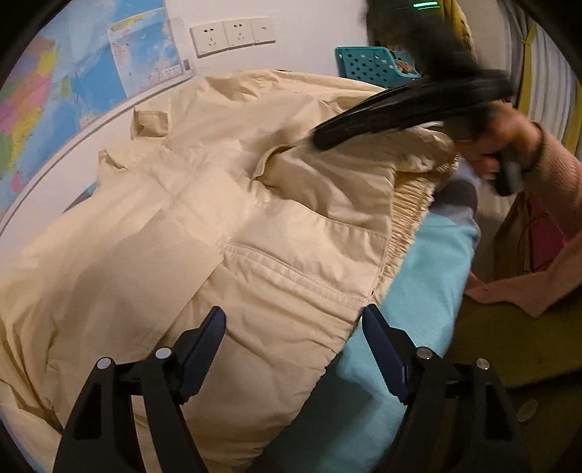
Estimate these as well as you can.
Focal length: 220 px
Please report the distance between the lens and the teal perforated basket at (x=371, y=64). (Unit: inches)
22.1
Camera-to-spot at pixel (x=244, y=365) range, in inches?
3.9
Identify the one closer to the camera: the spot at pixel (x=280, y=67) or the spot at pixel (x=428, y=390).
spot at pixel (x=428, y=390)
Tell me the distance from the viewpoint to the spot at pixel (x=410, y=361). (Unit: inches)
2.5
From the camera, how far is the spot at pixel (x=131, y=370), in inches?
2.4
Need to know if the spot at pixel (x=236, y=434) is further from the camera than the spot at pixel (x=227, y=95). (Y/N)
N.
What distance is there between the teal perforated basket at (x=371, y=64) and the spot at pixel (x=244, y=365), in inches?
35.9
